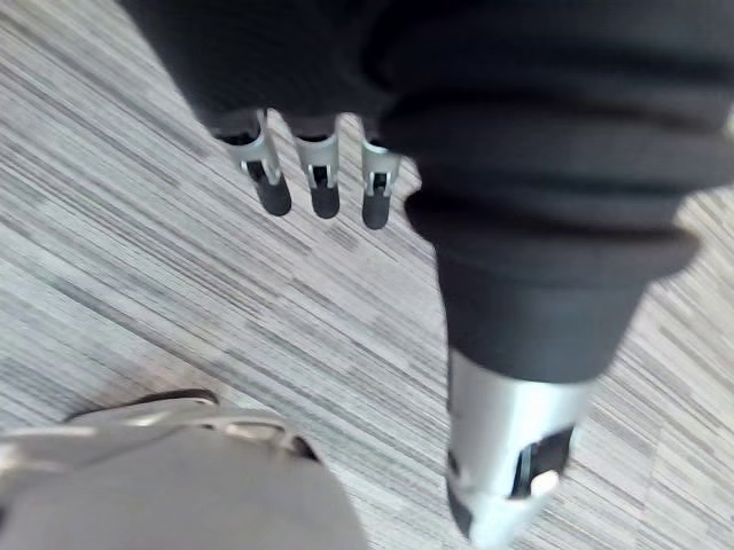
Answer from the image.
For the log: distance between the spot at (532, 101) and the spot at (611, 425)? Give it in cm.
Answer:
87.1 cm
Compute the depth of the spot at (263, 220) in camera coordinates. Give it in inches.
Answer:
20.5 in
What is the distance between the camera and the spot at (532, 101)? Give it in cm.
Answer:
5.2 cm
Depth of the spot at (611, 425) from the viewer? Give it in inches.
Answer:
28.3 in
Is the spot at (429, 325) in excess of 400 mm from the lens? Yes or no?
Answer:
yes
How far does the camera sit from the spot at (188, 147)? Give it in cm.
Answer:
49.7 cm
